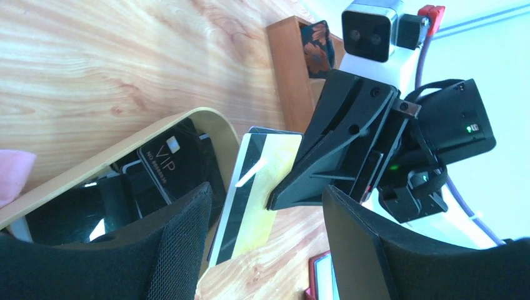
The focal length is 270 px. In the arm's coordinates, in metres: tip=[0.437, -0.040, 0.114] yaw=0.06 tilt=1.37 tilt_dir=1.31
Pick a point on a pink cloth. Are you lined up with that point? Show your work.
Pink cloth: at (17, 159)
Where the gripper would land, going straight down: (252, 188)
Gap right in the picture ≈ -0.086 m
Gap up in the picture ≈ 0.005 m
Picture right, in the arm's axes = (cos(yaw), sin(yaw)) = (cos(0.06), sin(0.06)) = (0.998, 0.060)
Picture up, in the arm's axes = (-sin(yaw), cos(yaw)) = (-0.060, 0.998)
Move = gap right × picture right + gap up × picture up = -0.086 × (0.998, 0.060) + 0.005 × (-0.060, 0.998) = (-0.086, 0.000) m
Goal = tip + move = (0.437, -0.040) + (-0.086, 0.000) = (0.351, -0.040) m
Distance to move = √((-0.086)² + 0.000²) = 0.086 m
Lined up (within 0.02 m)? 0.086 ≥ 0.02, so no
